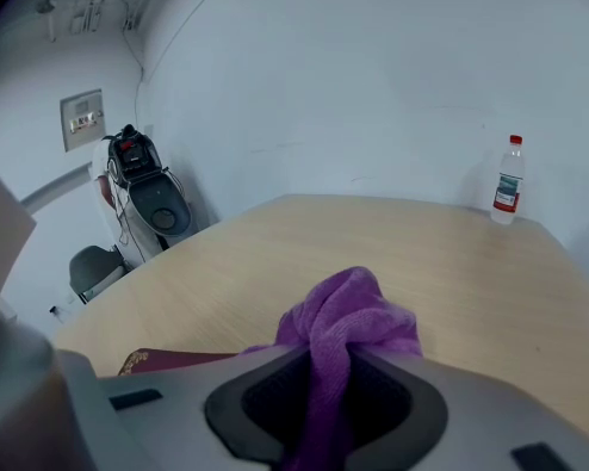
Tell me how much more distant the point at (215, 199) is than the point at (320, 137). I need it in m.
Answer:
Approx. 0.645 m.
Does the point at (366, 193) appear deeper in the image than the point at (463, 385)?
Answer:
Yes.
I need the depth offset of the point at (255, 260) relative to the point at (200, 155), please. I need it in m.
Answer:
Approx. -0.864 m.
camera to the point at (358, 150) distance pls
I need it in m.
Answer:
Approx. 0.600 m.
